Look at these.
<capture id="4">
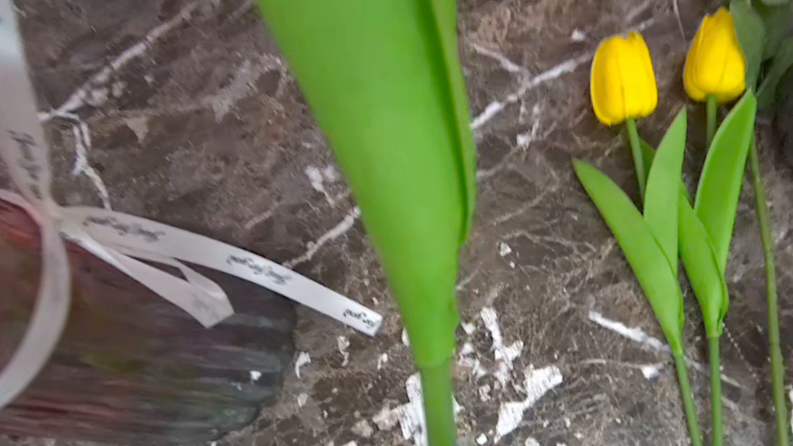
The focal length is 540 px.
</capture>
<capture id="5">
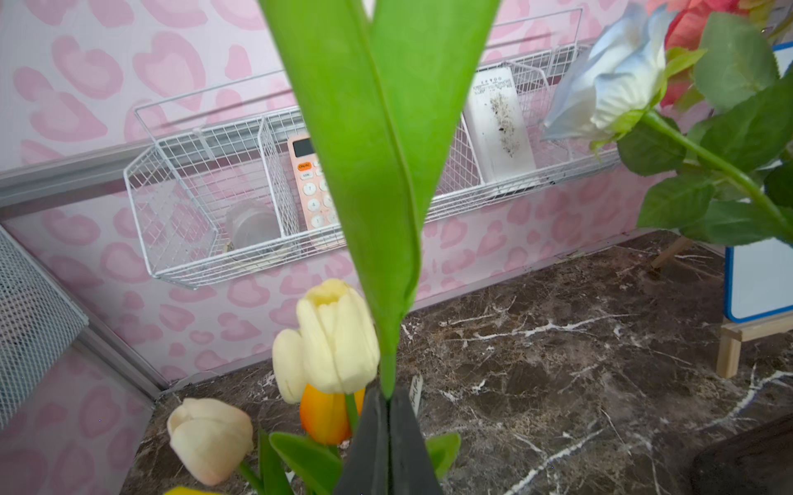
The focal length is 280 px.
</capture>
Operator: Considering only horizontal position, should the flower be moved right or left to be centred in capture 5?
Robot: right
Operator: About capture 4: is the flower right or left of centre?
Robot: right
